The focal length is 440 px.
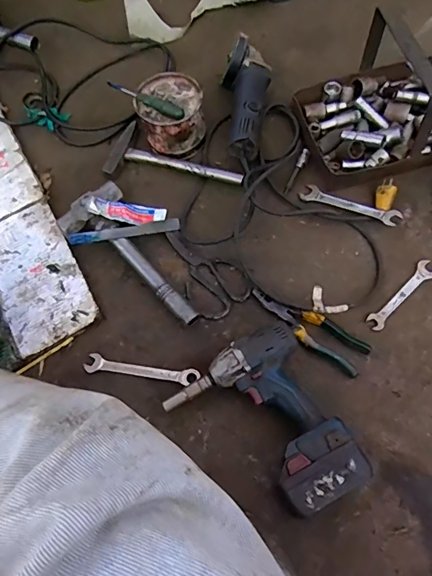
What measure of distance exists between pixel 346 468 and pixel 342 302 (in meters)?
0.248

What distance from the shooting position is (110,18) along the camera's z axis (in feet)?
2.811

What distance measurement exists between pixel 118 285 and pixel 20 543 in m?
0.578

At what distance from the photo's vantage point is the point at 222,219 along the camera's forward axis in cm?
73.7

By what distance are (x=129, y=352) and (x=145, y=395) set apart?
0.075 metres

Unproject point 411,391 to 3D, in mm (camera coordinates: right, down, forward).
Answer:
(278, 147, 623)

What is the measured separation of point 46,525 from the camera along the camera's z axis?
0.148m

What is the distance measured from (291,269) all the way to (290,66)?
43.0 centimetres

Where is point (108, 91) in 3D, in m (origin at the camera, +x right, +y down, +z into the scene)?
(-0.195, -0.355, 0.788)

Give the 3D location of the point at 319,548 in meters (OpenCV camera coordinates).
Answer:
(0.134, 0.335, 0.562)

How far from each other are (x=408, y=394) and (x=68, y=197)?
62.2 cm

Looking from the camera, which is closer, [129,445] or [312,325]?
[129,445]

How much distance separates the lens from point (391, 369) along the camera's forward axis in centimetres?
63.5

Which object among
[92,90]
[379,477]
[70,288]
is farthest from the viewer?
[92,90]

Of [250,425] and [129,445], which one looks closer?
[129,445]

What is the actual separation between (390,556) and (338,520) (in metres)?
0.072

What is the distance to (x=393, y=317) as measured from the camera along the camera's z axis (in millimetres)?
661

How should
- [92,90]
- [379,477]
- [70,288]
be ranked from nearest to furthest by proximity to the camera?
[379,477] < [70,288] < [92,90]

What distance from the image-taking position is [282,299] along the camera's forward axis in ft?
2.234

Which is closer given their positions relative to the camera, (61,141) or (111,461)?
(111,461)

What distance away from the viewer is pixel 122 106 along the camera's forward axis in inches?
30.72

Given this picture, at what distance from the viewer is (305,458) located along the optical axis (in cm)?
53.5

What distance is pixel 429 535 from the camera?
55.8 cm
